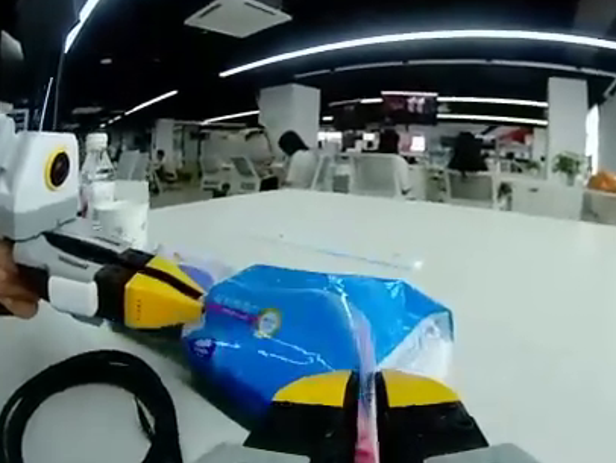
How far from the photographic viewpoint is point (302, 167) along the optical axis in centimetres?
324.7

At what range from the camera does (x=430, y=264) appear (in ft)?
1.266

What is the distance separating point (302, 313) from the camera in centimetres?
16.8

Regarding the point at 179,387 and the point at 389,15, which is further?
the point at 389,15

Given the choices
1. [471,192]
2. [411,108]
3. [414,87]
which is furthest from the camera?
[414,87]

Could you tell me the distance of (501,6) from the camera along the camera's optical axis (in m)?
2.549

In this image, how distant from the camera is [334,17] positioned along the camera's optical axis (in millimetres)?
3440

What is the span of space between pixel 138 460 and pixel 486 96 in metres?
5.622

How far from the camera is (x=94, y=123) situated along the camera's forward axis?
4.937m

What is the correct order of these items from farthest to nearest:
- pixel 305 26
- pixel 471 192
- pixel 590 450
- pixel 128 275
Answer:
pixel 305 26, pixel 471 192, pixel 128 275, pixel 590 450

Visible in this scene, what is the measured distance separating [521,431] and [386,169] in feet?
8.843

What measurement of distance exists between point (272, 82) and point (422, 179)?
11.096 feet

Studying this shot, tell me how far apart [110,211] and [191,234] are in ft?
0.718

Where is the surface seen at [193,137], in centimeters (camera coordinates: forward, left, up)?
(526.0, 205.4, 161.7)

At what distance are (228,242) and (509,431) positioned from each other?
0.459 metres

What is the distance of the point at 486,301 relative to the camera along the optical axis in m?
0.276

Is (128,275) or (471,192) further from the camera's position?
(471,192)

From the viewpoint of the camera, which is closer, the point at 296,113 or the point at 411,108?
the point at 411,108

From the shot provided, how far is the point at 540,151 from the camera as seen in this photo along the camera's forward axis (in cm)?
402.0

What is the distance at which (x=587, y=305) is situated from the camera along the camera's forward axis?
23.2 centimetres

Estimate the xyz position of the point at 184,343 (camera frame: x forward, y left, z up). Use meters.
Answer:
(0.185, 0.080, -0.070)

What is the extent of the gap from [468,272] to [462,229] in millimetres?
244

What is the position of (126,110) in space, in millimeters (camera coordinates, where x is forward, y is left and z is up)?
(5039, 3482, 2197)
